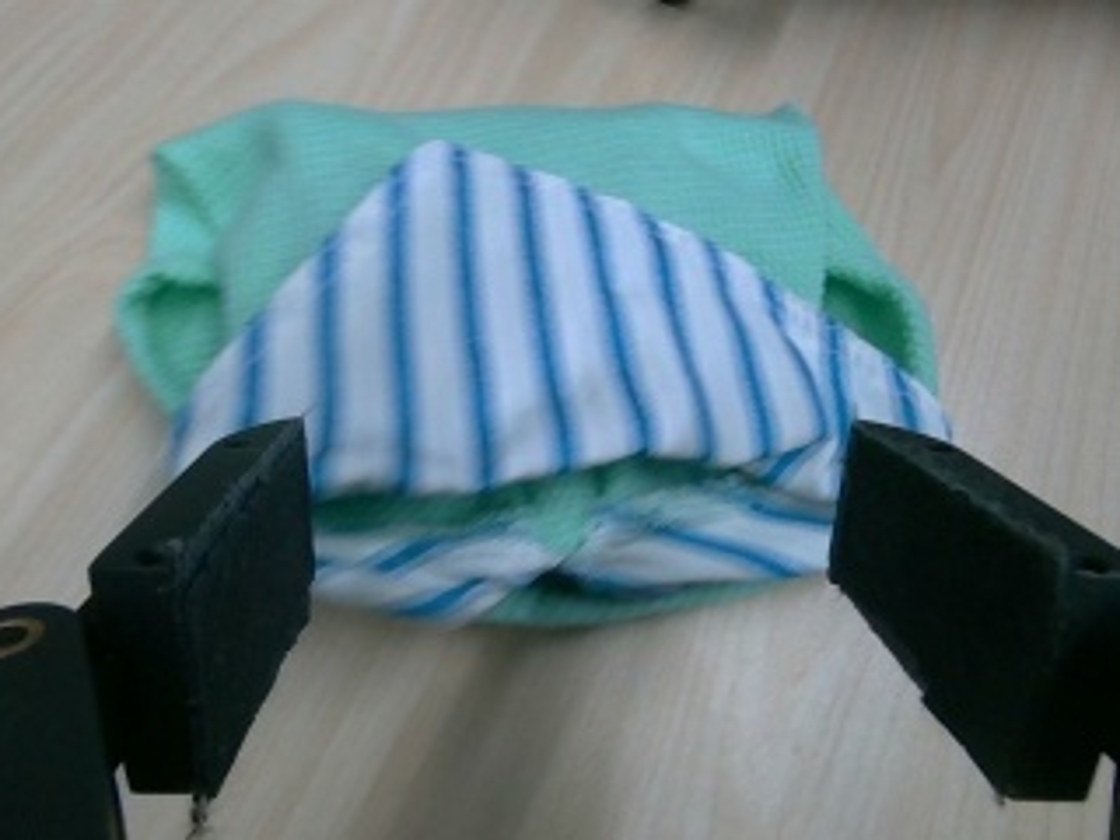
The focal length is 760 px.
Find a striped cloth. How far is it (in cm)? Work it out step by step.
Position in the image: (575, 397)
Opposite edges: (337, 234), (725, 583)
Size in pixels = √((725 - 337)² + (583 - 234)²) = 522 px
Actual size ≈ 10.7 cm
Depth = focal length × actual size / size in pixels = 760 × 10.7 / 522 = 15.6 cm
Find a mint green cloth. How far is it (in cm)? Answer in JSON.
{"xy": [267, 176], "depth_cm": 17.4}
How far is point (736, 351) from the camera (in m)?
0.16
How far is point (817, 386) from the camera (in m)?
0.16
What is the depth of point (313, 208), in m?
0.17
